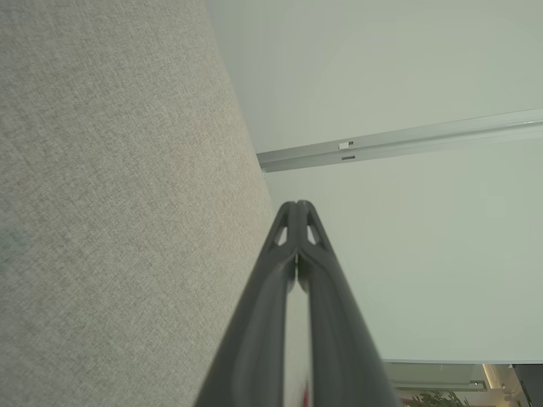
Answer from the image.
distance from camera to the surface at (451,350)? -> approx. 41.0 in
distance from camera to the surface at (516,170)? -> approx. 24.4 in
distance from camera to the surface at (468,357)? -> approx. 41.1 in
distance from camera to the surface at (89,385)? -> approx. 5.7 in
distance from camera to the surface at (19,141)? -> approx. 4.8 in
